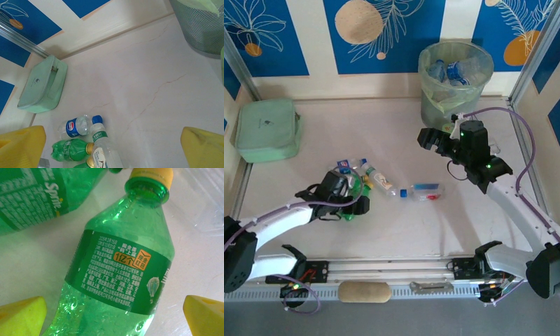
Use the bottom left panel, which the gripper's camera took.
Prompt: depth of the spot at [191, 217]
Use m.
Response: 0.155 m or so.

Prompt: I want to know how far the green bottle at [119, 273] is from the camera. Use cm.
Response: It's about 6.6 cm away.

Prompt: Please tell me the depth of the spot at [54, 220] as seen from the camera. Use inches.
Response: Close to 4.3 in.

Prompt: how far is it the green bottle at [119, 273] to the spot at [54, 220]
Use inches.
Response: I'd say 2.9 in.

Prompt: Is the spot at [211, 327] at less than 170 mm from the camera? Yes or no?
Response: yes

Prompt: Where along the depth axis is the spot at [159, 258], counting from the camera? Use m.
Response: I'd say 0.077 m.

